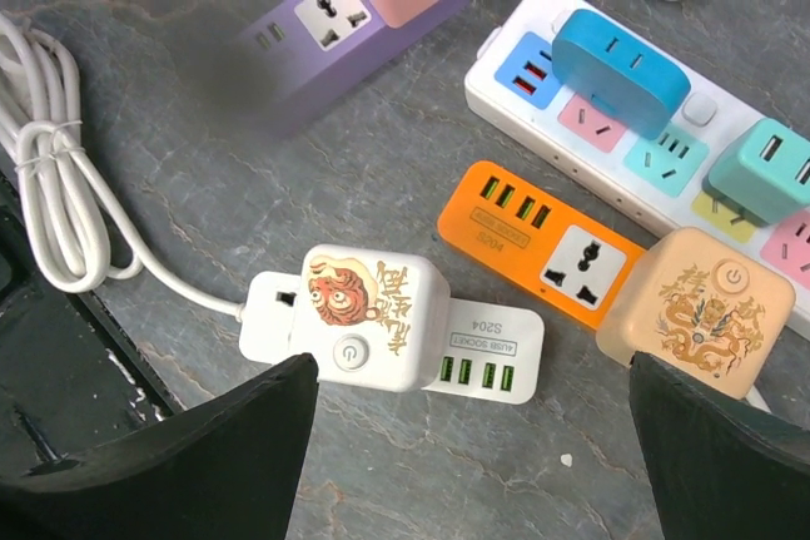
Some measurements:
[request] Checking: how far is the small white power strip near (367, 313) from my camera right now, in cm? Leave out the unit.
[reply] 21.9
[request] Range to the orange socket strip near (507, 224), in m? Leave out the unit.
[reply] 0.282
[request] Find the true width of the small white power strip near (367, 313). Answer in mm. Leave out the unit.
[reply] 55
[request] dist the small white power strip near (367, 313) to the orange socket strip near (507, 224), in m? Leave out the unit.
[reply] 0.098
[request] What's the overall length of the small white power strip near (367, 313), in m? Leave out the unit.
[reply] 0.157
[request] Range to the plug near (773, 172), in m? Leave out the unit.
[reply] 0.232
